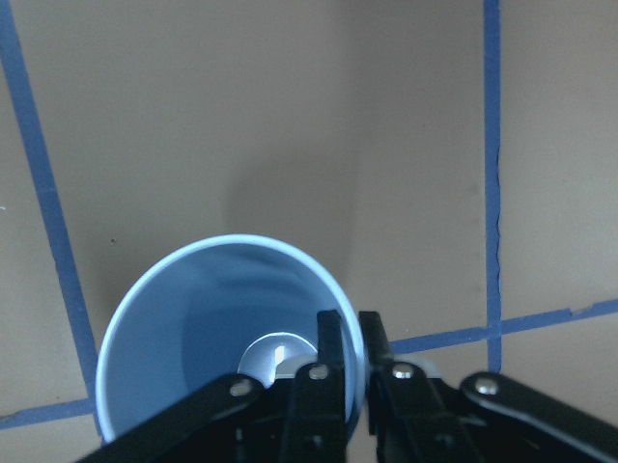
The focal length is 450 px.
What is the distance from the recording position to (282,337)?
23.3 centimetres

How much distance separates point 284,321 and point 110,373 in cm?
8.9

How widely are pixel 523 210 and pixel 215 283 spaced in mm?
192

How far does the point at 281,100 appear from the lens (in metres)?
0.23

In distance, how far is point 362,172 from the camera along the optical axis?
25.0 centimetres

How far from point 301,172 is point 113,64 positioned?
10.6 cm

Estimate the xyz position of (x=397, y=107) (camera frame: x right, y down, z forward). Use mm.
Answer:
(44, -67, 245)

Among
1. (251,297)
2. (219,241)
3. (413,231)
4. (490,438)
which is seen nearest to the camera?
(490,438)

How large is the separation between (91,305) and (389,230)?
0.17 m

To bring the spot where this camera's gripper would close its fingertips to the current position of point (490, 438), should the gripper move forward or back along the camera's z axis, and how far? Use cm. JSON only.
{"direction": "back", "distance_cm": 5.8}

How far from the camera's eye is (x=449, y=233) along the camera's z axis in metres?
0.27

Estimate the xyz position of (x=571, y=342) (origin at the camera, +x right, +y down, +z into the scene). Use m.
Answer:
(0.169, 0.075, 0.299)

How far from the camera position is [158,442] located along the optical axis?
0.293 ft

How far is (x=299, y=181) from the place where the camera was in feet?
0.80

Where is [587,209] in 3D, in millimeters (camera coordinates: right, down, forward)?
(168, -13, 280)

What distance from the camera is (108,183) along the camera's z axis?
22.9 centimetres

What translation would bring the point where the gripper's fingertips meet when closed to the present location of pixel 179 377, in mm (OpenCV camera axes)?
(-67, 21, 22)

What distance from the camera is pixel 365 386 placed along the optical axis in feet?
0.43

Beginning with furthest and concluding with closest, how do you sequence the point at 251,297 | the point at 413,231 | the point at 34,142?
the point at 413,231, the point at 34,142, the point at 251,297

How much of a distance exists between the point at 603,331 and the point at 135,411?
0.29 m

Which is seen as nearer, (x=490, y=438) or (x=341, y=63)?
(x=490, y=438)

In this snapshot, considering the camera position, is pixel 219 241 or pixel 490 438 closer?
pixel 490 438

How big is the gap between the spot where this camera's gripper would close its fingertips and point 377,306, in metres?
0.11

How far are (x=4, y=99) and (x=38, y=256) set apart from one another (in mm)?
77

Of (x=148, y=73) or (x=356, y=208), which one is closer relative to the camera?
(x=148, y=73)

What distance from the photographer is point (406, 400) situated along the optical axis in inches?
4.02

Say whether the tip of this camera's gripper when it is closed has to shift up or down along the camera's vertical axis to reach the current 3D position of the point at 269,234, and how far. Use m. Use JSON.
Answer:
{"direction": "up", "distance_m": 0.036}
